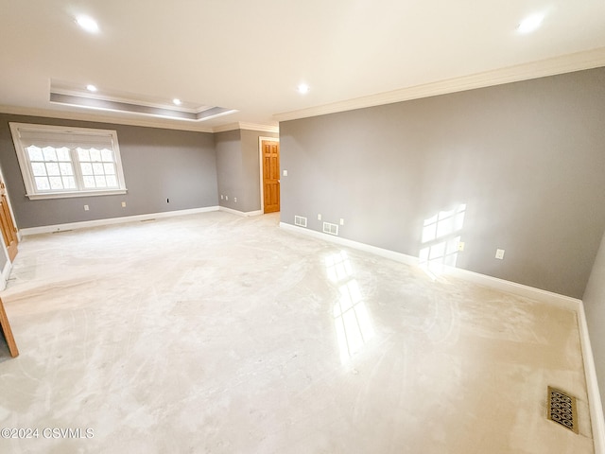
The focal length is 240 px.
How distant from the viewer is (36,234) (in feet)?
15.9

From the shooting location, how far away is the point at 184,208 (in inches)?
269

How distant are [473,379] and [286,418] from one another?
1.31 meters

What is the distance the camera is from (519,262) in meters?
2.77

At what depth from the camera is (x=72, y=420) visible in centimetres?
140

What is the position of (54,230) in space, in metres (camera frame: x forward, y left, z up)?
(5.05, 5.15, -0.07)

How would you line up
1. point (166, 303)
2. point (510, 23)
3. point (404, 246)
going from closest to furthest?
point (510, 23)
point (166, 303)
point (404, 246)

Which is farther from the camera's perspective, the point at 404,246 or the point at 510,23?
the point at 404,246

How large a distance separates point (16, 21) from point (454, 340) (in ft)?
13.7

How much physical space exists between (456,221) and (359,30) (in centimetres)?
247

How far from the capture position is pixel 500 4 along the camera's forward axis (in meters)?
1.53

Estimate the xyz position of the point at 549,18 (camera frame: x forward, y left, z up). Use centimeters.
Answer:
(167, -170, 143)

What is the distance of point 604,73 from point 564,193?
106cm

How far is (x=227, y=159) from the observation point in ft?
22.0

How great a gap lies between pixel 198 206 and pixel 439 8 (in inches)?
268

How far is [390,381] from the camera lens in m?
1.67

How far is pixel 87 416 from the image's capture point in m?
1.42

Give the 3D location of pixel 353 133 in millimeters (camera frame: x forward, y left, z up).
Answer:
(3971, -825, 1518)

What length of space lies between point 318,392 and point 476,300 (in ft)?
7.02

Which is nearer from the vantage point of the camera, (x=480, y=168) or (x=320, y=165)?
(x=480, y=168)

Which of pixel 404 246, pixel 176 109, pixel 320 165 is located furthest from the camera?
pixel 176 109

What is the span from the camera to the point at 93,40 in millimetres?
2051

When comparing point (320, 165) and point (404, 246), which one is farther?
point (320, 165)
